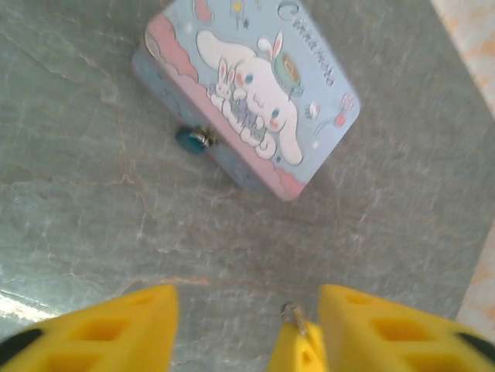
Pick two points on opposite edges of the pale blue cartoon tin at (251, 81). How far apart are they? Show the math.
Real span: about 13.1 cm
Endpoints: (202, 128), (313, 23)
Span in pixels = sqrt((313 - 202)^2 + (128 - 23)^2) = 153 px
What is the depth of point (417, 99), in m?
0.46
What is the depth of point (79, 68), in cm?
24.2
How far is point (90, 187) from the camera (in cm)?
25.4
